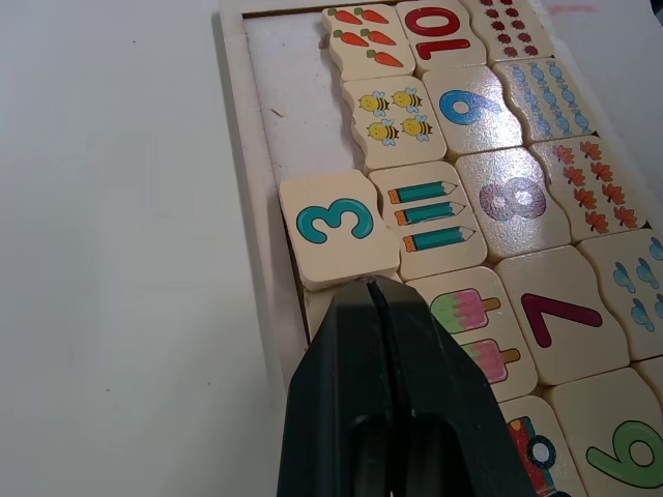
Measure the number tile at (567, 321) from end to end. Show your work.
Physical size ≈ 3.5 cm
Endpoints: (540, 251), (589, 375)
Size in the image = √((589 - 540)² + (375 - 251)²) = 133 px
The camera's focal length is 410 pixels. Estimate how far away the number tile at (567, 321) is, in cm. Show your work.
Distance from the camera = focal length · physical size / size in the image = 410 · 3.5 / 133 = 10.8 cm
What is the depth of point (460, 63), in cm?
14.7
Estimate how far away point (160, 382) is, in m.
0.10
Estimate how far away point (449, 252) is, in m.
0.12
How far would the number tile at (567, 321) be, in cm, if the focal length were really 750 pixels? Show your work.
Distance from the camera = focal length · physical size / size in the image = 750 · 3.5 / 133 = 19.7 cm
